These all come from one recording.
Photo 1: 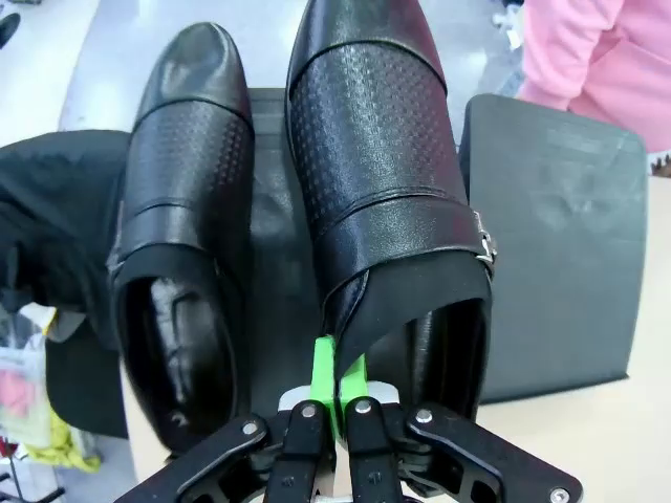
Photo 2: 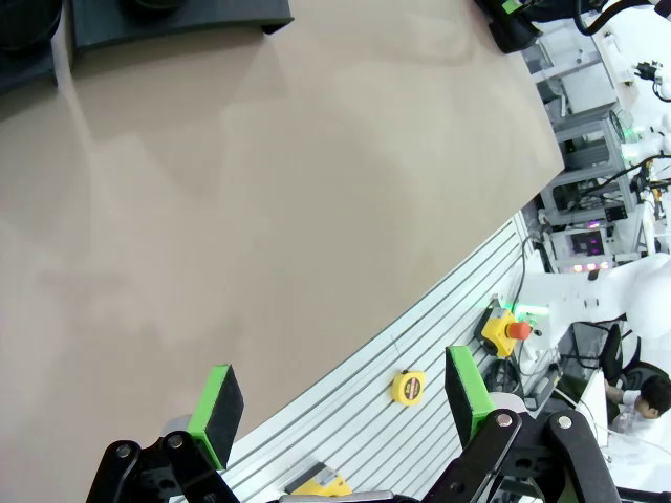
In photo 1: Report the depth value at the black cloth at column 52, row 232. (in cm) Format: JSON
{"result_cm": 55.4}
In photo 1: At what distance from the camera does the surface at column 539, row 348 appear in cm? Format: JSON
{"result_cm": 28.9}
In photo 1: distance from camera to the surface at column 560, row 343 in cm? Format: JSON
{"result_cm": 29.1}
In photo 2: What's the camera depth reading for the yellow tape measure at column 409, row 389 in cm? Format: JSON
{"result_cm": 61.9}
